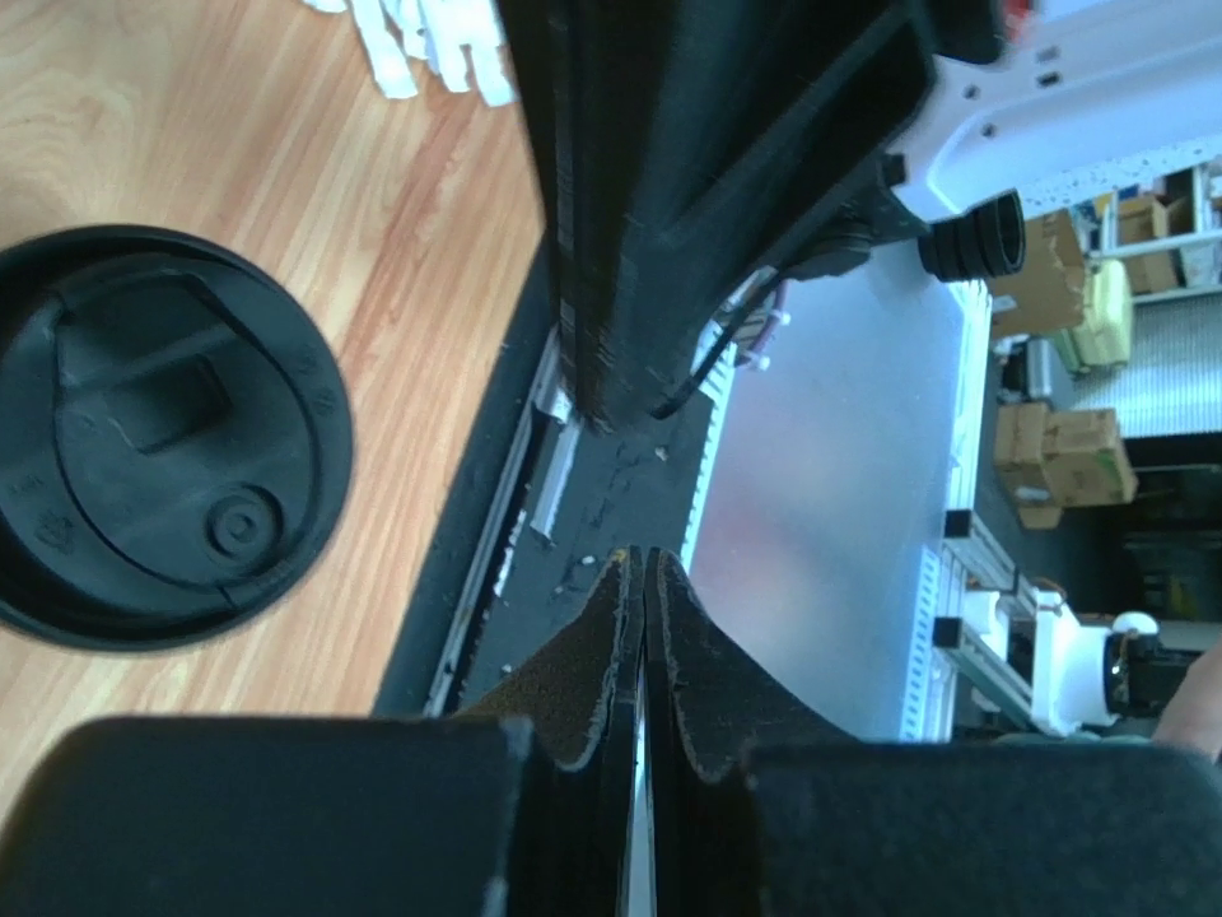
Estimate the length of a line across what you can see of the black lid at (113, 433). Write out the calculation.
True size: about 8.4 cm
Endpoints: (113, 227), (113, 648)
Size in pixels = 648 - 227 = 421 px
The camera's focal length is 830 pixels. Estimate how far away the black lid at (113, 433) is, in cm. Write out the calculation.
Depth = focal length * true size / size in pixels = 830 * 8.4 / 421 = 16.6 cm
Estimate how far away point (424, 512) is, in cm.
34.0
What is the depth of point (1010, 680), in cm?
86.3
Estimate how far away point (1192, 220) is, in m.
3.899
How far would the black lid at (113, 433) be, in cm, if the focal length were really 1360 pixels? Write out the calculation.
Depth = focal length * true size / size in pixels = 1360 * 8.4 / 421 = 27.1 cm
